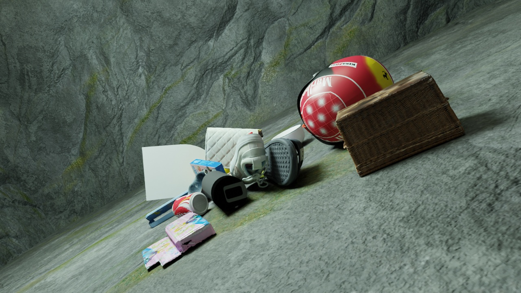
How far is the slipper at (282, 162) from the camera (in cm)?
91.0
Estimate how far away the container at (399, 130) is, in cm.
68.2
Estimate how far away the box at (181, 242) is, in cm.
85.9
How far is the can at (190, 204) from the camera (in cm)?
104.1
